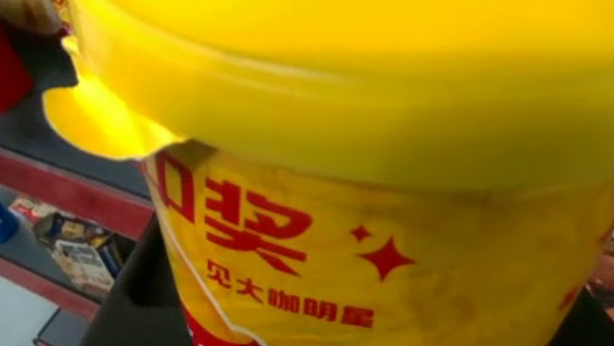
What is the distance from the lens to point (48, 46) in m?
0.66

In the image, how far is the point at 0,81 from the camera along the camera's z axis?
1.896 feet

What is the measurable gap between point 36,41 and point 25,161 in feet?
0.69

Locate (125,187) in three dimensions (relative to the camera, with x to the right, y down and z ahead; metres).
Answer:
(-0.172, 0.014, 0.493)

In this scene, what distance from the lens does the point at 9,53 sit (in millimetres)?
578

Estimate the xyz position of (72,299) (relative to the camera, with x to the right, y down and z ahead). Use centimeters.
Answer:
(-40.1, 21.6, 89.1)

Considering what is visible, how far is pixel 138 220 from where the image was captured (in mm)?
497

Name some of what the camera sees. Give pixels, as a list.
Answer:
- held can (411,112)

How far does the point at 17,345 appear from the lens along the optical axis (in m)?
1.52

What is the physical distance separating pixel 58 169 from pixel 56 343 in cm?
90.1

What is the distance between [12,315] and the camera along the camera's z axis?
5.197 ft

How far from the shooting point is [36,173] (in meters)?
0.54

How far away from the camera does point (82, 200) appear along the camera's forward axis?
20.50 inches
